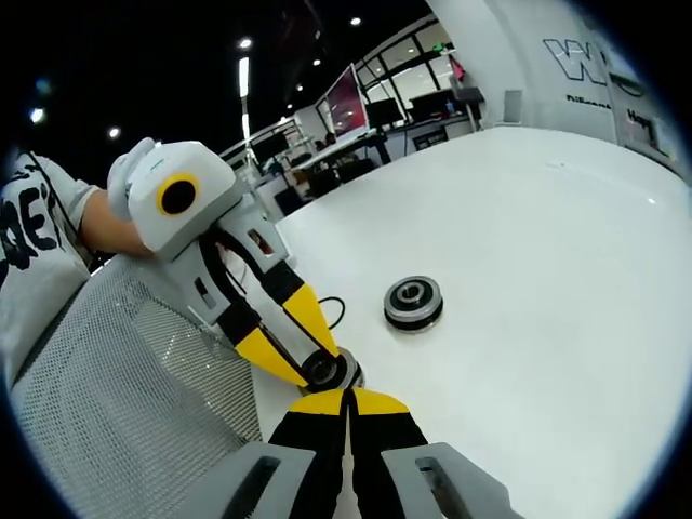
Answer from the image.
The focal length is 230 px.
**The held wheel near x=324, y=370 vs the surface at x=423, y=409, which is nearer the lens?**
the surface at x=423, y=409

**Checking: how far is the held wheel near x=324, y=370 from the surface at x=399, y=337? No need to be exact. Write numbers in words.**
six centimetres

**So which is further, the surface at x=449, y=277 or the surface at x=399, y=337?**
the surface at x=449, y=277

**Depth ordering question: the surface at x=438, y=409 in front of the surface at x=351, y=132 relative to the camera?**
yep

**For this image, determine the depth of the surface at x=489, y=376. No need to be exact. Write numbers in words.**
ten centimetres

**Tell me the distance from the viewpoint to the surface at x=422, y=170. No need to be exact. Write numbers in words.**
forty-six centimetres

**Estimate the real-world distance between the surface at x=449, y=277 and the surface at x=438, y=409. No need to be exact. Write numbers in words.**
eleven centimetres

